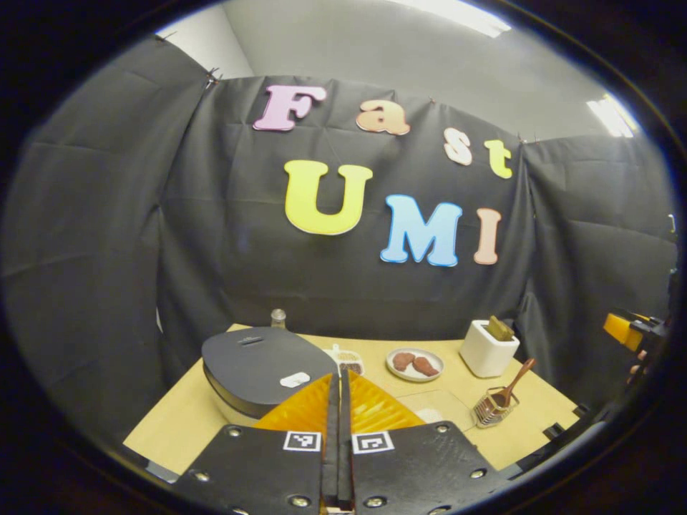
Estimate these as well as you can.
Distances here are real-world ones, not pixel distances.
From pixel (x=182, y=204) to pixel (x=431, y=289) it is 122 cm.
From the viewpoint, pixel (x=431, y=289) is farther than pixel (x=397, y=381) by approximately 42 cm.
The distance of pixel (x=397, y=381) from pixel (x=485, y=232) is about 94 cm.
Between pixel (x=456, y=214) and pixel (x=174, y=154), the distance is 137 cm.
Between pixel (x=485, y=232) and pixel (x=174, y=154), the one more in the foreground is pixel (x=174, y=154).
